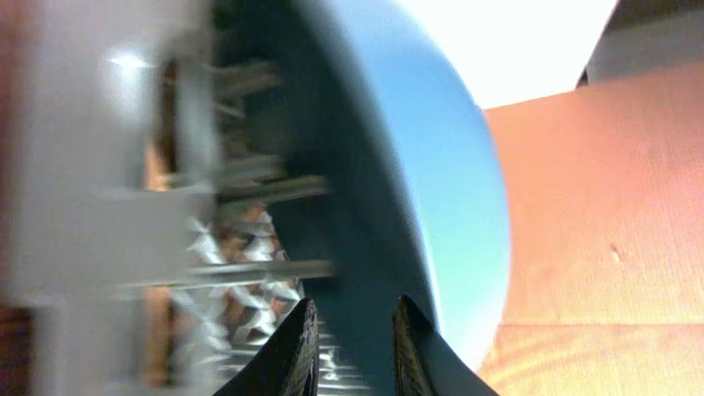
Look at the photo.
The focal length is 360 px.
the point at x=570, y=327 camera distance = 59.4 cm.
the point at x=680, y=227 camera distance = 54.7 cm.
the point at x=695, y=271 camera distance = 53.6 cm.
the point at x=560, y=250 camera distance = 61.1 cm.
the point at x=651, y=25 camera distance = 59.0 cm.
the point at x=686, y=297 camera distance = 53.7 cm.
